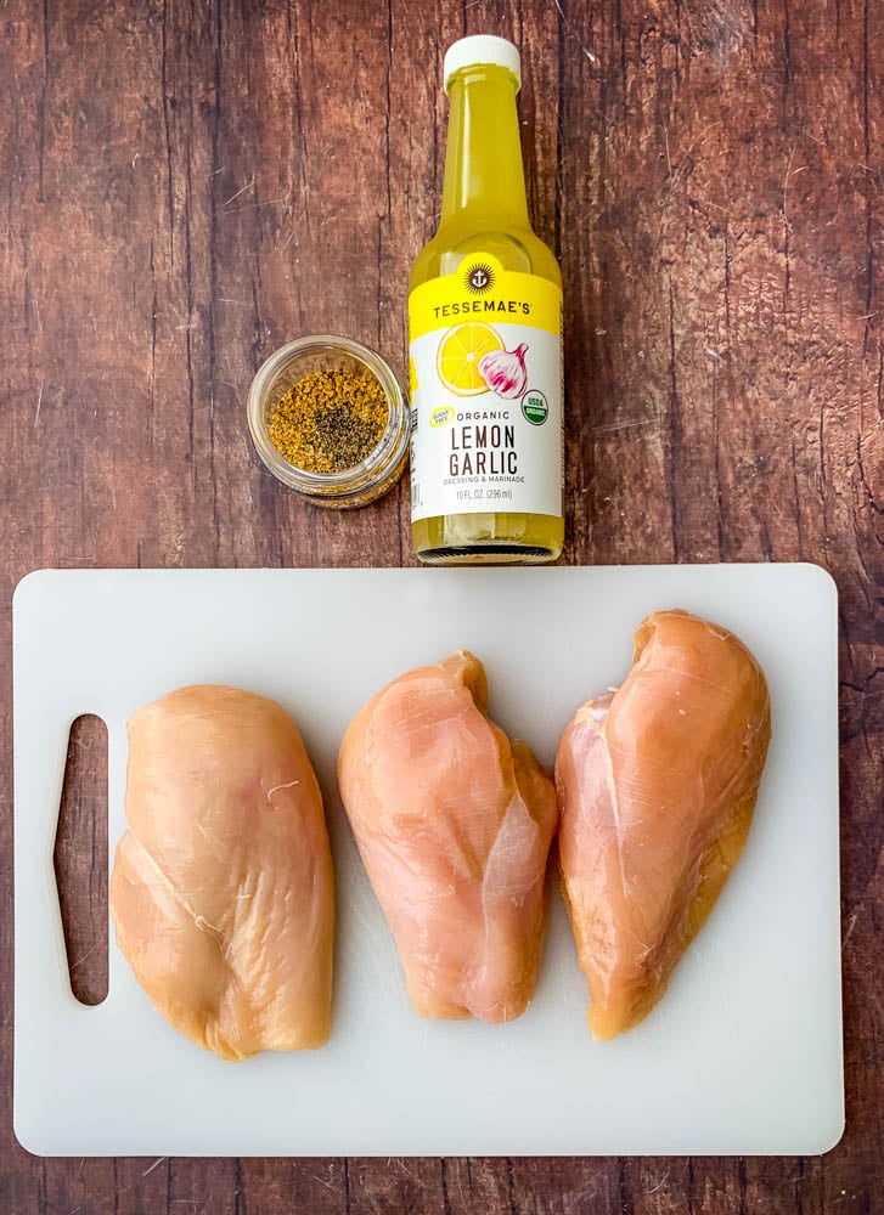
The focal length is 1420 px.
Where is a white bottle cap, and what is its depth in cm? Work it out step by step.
Pixel: (482, 56)
Opposite edges: (445, 57), (518, 55)
Size in the image = √((518 − 445)² + (57 − 55)²) = 73 px
Real size ≈ 2.8 cm
Distance = focal length × real size ÷ size in the image = 1420 × 2.8 ÷ 73 = 54.5 cm
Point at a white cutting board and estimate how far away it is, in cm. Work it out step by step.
Pixel: (379, 1051)
Opposite edges: (15, 820), (835, 924)
Size in the image = √((835 − 15)² + (924 − 820)²) = 827 px
Real size ≈ 35.0 cm
Distance = focal length × real size ÷ size in the image = 1420 × 35.0 ÷ 827 = 60.1 cm
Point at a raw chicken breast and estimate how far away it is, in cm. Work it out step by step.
Pixel: (658, 808)
Opposite edges: (600, 1038), (702, 622)
Size in the image = √((702 − 600)² + (1038 − 622)²) = 428 px
Real size ≈ 17.2 cm
Distance = focal length × real size ÷ size in the image = 1420 × 17.2 ÷ 428 = 57.1 cm
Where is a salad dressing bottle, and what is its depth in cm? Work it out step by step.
Pixel: (485, 342)
Opposite edges: (482, 35), (489, 560)
Size in the image = √((489 − 482)² + (560 − 35)²) = 525 px
Real size ≈ 20.4 cm
Distance = focal length × real size ÷ size in the image = 1420 × 20.4 ÷ 525 = 55.2 cm
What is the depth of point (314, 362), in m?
0.602
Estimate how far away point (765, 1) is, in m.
0.612
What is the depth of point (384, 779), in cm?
56.9
